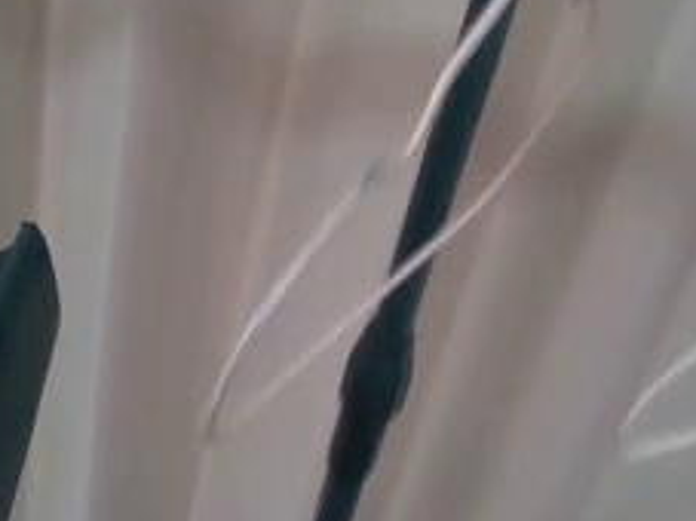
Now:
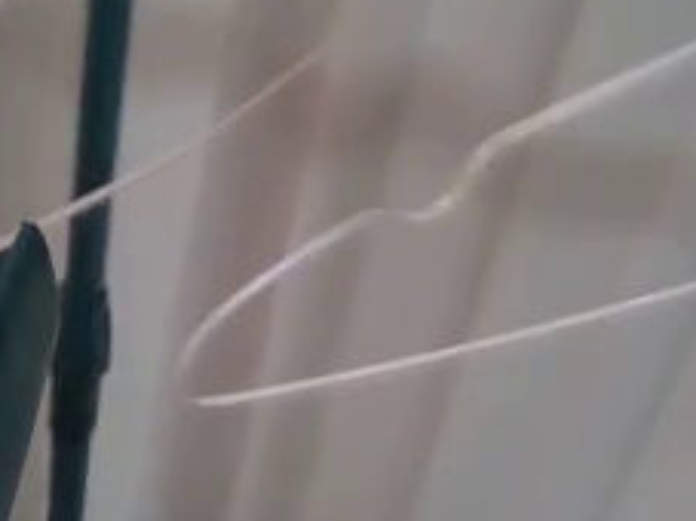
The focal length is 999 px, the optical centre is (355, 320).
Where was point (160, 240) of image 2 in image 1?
[335, 264]
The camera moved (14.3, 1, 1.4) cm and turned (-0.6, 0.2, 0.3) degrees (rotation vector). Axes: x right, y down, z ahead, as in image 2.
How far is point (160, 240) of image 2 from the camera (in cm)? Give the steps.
In image 1: (335, 264)
Lens distortion: small
With the camera's turn undone = (335, 264) rotated by (0.6, -0.2, -0.3) degrees = (331, 254)
Shift in x = 331 - 160 = 171 px
Pixels from centre = 331 - 355 = -24 px
Depth = (focal length × move right - pixels from centre × move ahead) / shift = (999 × 14.3 - (-24) × 1.4) / 171 = (14285.7 - (-33.6)) / 171 = 14319.3 / 171 = 83.7 cm
